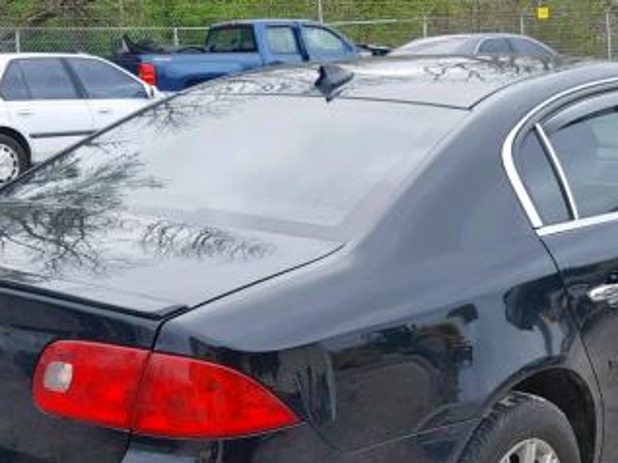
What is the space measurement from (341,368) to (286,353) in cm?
15

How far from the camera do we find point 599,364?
3.30 meters

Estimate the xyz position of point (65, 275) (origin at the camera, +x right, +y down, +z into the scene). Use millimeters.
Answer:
(-559, 101, 2731)

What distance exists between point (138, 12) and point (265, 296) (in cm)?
2262

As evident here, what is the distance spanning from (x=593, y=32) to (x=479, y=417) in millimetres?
28825

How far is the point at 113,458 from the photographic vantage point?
2470 millimetres

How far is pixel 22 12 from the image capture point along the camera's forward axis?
23.2 m

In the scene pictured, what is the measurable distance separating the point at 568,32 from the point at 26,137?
20.8 m

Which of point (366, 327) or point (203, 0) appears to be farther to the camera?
point (203, 0)

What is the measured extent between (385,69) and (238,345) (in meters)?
1.79

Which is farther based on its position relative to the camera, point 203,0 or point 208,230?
point 203,0

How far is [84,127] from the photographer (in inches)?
484

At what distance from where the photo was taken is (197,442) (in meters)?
2.40

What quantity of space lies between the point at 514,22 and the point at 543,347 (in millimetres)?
27572

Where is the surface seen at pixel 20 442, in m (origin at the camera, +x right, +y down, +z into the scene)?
(-0.64, 0.47, 2.61)

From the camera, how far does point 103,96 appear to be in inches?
494

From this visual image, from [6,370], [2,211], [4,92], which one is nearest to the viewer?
[6,370]

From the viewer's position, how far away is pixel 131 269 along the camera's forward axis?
9.02ft

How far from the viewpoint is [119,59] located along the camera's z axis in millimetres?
18199

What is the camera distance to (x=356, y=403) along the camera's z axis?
2601mm

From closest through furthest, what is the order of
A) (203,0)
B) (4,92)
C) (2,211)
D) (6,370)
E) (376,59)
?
(6,370)
(2,211)
(376,59)
(4,92)
(203,0)

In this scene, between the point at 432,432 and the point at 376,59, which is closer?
the point at 432,432

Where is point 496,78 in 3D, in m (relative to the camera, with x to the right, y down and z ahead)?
(0.58, -0.47, 3.67)
